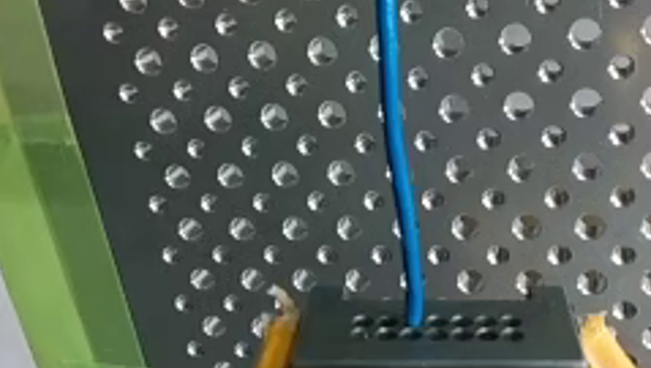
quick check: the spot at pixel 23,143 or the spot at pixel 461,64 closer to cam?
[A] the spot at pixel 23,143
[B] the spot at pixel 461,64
[B] the spot at pixel 461,64
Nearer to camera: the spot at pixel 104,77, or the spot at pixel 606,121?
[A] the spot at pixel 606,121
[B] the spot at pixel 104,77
[A] the spot at pixel 606,121
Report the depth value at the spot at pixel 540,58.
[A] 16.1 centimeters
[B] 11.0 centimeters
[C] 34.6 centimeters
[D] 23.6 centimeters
[D] 23.6 centimeters
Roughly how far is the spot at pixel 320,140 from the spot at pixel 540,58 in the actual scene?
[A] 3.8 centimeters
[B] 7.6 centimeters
[B] 7.6 centimeters
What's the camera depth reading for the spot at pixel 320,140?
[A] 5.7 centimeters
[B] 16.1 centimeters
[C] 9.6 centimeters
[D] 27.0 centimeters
[D] 27.0 centimeters
